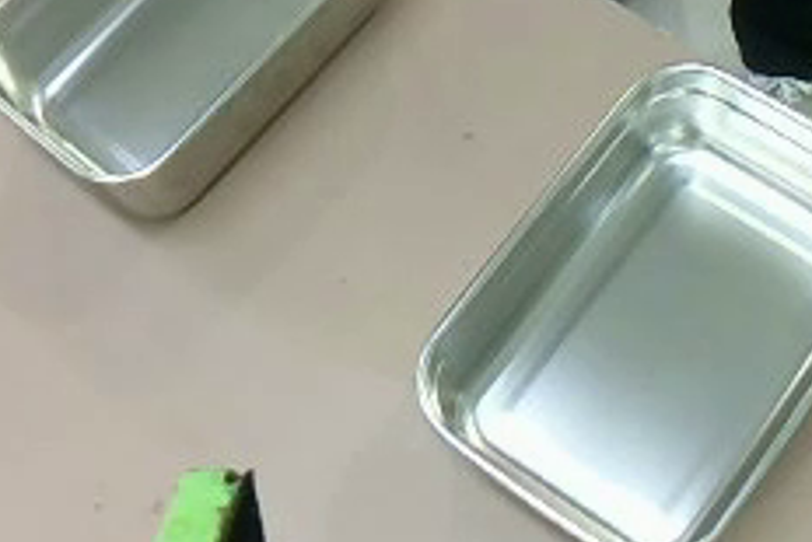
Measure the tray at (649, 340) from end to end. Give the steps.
Real span ~ 18.6 cm
Opposite edges: (531, 500), (800, 117)
Apparent span = sqrt((800 - 531)**2 + (500 - 117)**2) = 468 px
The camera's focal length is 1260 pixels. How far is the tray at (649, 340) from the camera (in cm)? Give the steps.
Distance from the camera = focal length * real span / apparent span = 1260 * 18.6 / 468 = 50.1 cm
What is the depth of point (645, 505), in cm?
48.2
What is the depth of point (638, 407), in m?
0.502
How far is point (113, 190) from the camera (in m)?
0.509
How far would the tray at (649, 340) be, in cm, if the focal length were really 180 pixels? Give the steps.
Distance from the camera = focal length * real span / apparent span = 180 * 18.6 / 468 = 7.2 cm
